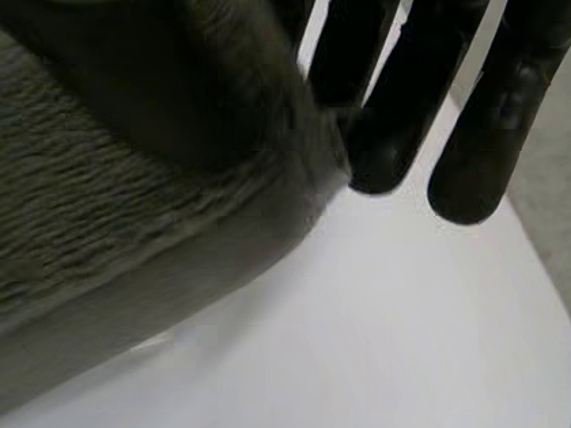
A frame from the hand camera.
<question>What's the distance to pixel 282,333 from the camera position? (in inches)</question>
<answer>about 9.3 inches</answer>
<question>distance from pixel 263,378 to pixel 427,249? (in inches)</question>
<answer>about 7.1 inches</answer>
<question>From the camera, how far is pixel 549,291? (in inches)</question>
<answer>about 20.6 inches</answer>
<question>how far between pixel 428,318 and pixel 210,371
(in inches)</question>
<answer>about 6.8 inches</answer>
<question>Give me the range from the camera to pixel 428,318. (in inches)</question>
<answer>about 13.0 inches</answer>
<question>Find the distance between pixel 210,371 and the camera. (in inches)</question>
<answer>about 8.0 inches</answer>
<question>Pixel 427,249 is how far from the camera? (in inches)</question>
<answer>about 14.2 inches</answer>
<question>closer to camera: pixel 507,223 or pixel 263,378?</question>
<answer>pixel 263,378</answer>
